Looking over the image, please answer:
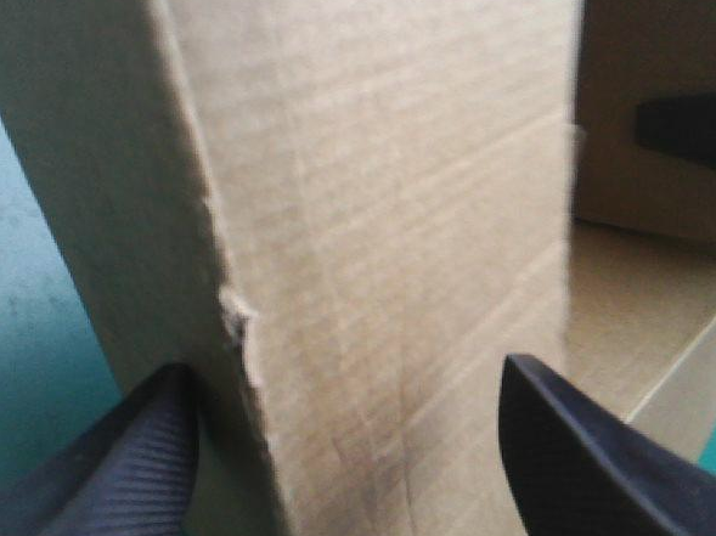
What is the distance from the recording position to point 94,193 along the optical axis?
0.116m

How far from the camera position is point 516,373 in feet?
0.363

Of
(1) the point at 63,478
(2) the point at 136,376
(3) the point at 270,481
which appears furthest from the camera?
(2) the point at 136,376

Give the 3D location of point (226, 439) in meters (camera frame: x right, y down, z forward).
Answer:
(-0.025, 0.033, 0.115)

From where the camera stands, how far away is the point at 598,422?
92 mm

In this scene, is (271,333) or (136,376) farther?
(136,376)

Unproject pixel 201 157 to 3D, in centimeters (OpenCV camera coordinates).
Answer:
(-2.1, -1.5, 7.9)

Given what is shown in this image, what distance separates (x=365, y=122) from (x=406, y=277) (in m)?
0.032

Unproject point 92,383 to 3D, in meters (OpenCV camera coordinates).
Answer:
(-0.140, 0.061, 0.319)

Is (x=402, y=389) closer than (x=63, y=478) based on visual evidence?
No

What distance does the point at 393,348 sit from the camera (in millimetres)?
118

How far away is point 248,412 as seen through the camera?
9.9cm

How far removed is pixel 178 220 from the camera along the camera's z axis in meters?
0.089

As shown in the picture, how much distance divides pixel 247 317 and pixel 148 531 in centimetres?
3.7

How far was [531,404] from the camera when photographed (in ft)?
0.338

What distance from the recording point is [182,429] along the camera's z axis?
108 mm

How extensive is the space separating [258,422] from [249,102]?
0.051 m

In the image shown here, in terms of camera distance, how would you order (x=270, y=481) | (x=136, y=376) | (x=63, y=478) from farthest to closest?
(x=136, y=376)
(x=270, y=481)
(x=63, y=478)

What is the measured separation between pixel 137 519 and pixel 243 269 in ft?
0.131

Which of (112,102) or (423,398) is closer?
(112,102)

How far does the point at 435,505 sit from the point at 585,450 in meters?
0.069

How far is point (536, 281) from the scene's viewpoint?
0.509ft
